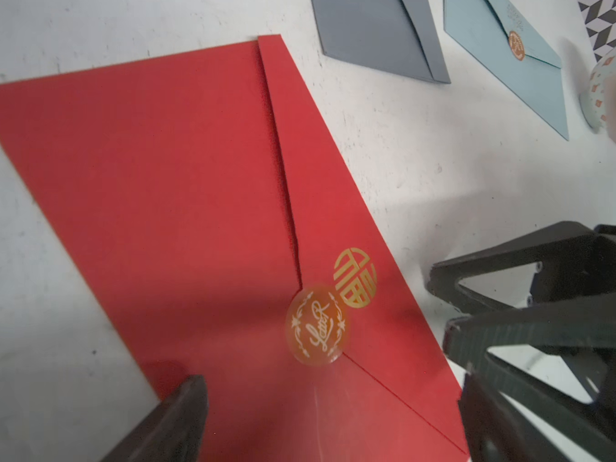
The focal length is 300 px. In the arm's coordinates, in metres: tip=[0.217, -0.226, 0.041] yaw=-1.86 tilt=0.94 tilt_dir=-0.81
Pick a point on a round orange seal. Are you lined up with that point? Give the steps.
Round orange seal: at (317, 335)
Where the gripper would land, going straight down: (278, 369)
Gap right in the image ~ 0.017 m
Gap up in the image ~ 0.011 m
Image right, in the arm's axes = (cos(yaw), sin(yaw)) = (cos(-1.86), sin(-1.86)) = (-0.285, -0.958)
Image up, in the arm's axes = (-sin(yaw), cos(yaw)) = (0.958, -0.285)
Move = gap right * image right + gap up * image up = 0.017 * (-0.285, -0.958) + 0.011 * (0.958, -0.285) = (0.006, -0.019) m
New position = tip + move = (0.217, -0.226) + (0.006, -0.019) = (0.223, -0.245) m
Distance to move = sqrt(0.006**2 + (-0.019)**2) = 0.01992 m
Lined up (within 0.02 m)? 0.01992 < 0.02, so yes
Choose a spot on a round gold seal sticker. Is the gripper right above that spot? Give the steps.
Round gold seal sticker: at (515, 41)
Where the gripper would land, going straight down: (278, 369)
Gap right in the image ~ 0.250 m
Gap up in the image ~ 0.269 m
Image right, in the arm's axes = (cos(yaw), sin(yaw)) = (cos(-1.86), sin(-1.86)) = (-0.285, -0.958)
Image up, in the arm's axes = (-sin(yaw), cos(yaw)) = (0.958, -0.285)
Move = gap right * image right + gap up * image up = 0.250 * (-0.285, -0.958) + 0.269 * (0.958, -0.285) = (0.186, -0.316) m
New position = tip + move = (0.217, -0.226) + (0.186, -0.316) = (0.403, -0.542) m
Distance to move = sqrt(0.186**2 + (-0.316)**2) = 0.367 m
Lined up (within 0.02 m)? 0.367 >= 0.02, so no
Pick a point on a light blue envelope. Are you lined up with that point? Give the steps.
Light blue envelope: at (481, 16)
Where the gripper would land, going straight down: (278, 369)
Gap right in the image ~ 0.192 m
Gap up in the image ~ 0.268 m
Image right, in the arm's axes = (cos(yaw), sin(yaw)) = (cos(-1.86), sin(-1.86)) = (-0.285, -0.958)
Image up, in the arm's axes = (-sin(yaw), cos(yaw)) = (0.958, -0.285)
Move = gap right * image right + gap up * image up = 0.192 * (-0.285, -0.958) + 0.268 * (0.958, -0.285) = (0.202, -0.260) m
New position = tip + move = (0.217, -0.226) + (0.202, -0.260) = (0.419, -0.486) m
Distance to move = sqrt(0.202**2 + (-0.260)**2) = 0.329 m
Lined up (within 0.02 m)? 0.329 >= 0.02, so no
